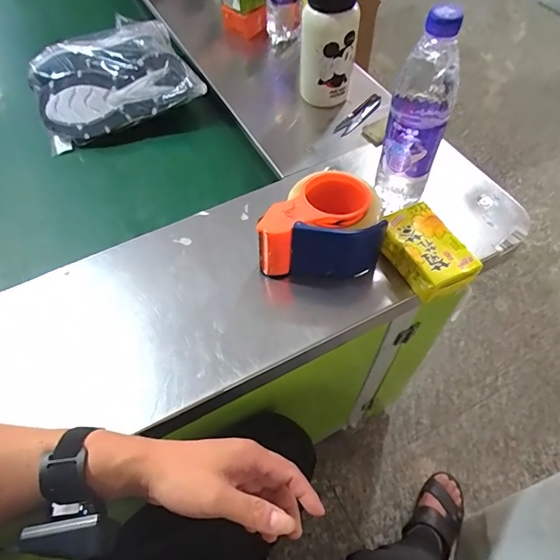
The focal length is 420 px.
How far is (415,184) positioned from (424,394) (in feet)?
2.547

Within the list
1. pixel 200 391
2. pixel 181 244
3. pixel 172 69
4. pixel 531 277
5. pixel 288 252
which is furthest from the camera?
pixel 531 277

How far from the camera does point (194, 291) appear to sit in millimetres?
497

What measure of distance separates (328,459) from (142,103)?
2.866 ft

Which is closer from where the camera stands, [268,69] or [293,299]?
[293,299]

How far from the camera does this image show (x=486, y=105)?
72.25 inches

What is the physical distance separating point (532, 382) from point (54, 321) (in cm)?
117.1

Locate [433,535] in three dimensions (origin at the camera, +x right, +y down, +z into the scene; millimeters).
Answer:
(314, 523, 861)

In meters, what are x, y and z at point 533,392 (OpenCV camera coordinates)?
(0.671, 0.298, 1.134)

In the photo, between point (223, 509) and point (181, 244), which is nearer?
point (223, 509)

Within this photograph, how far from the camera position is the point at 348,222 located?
1.566ft

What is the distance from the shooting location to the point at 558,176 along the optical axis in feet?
5.181

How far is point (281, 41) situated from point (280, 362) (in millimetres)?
632

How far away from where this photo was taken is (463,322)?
1254 mm

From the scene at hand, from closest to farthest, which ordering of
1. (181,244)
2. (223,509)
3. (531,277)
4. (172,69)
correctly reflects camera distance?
(223,509), (181,244), (172,69), (531,277)

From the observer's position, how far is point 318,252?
481mm

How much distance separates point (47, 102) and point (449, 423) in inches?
44.52

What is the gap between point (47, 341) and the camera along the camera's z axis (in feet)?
1.570

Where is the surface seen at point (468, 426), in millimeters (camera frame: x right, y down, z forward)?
(478, 371, 1076)

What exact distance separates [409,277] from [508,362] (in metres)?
0.874

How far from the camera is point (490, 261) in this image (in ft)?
1.754

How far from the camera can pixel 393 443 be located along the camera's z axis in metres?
1.066

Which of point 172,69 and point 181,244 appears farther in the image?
point 172,69
